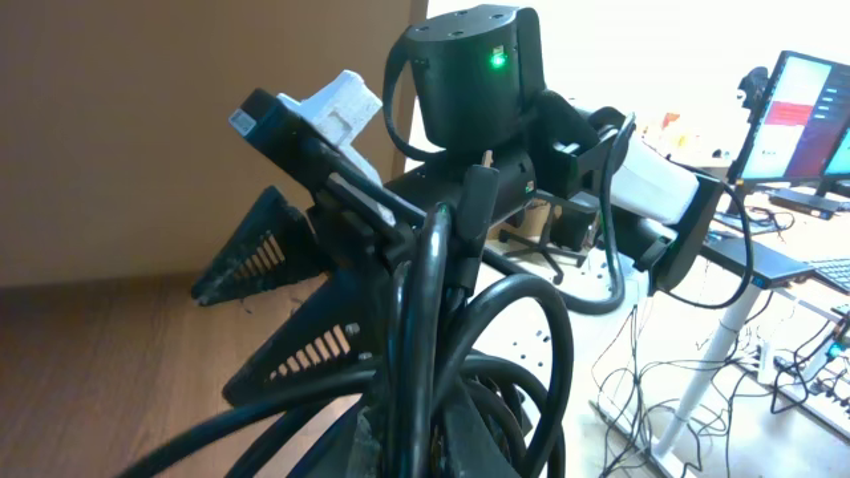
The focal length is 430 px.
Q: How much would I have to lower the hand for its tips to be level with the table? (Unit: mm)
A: 415mm.
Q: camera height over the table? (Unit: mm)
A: 488mm.
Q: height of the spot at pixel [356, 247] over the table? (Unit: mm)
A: 388mm.
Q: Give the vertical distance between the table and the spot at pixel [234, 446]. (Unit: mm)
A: 0mm.
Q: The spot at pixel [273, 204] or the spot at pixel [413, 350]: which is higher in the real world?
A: The spot at pixel [413, 350].
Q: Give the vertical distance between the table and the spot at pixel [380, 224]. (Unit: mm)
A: 398mm.
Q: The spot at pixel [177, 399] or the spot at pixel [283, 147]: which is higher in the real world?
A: The spot at pixel [283, 147].
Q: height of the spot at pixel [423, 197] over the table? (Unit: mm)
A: 396mm.
